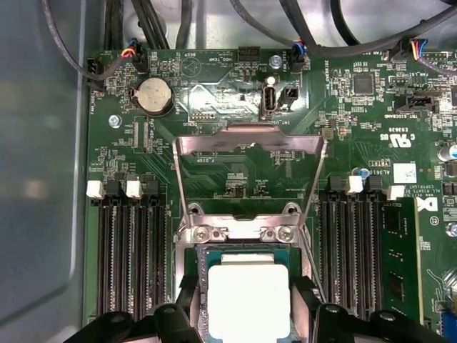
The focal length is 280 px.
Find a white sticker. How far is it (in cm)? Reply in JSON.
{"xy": [405, 174], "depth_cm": 16.3}
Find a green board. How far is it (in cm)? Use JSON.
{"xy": [348, 98], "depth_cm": 16.6}
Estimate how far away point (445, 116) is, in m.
0.165
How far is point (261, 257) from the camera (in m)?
0.151
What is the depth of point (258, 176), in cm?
16.3
